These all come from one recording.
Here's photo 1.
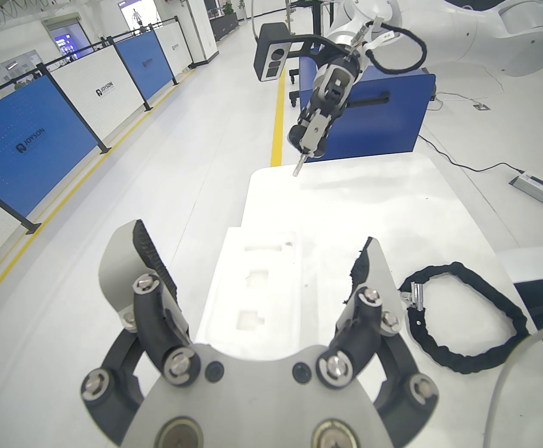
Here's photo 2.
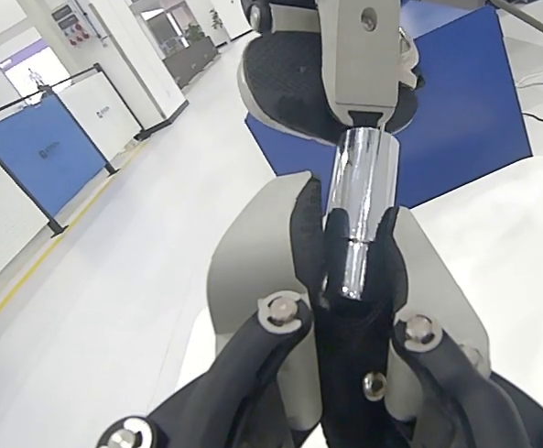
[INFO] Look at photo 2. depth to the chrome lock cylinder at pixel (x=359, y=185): 0.12 m.
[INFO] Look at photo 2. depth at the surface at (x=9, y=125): 4.31 m.
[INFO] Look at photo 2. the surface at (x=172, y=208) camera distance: 3.35 m.
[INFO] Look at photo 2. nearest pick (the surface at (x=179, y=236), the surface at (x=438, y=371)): The surface at (x=438, y=371).
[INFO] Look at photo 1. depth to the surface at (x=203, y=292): 1.13 m.
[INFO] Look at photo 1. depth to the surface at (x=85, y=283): 1.29 m.
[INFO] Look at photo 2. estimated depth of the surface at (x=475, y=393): 0.07 m.
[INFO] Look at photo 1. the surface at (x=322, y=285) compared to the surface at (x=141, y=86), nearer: The surface at (x=322, y=285).
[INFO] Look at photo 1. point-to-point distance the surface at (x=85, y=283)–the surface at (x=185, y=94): 3.79 m.
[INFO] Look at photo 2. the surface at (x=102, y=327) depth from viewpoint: 2.30 m.
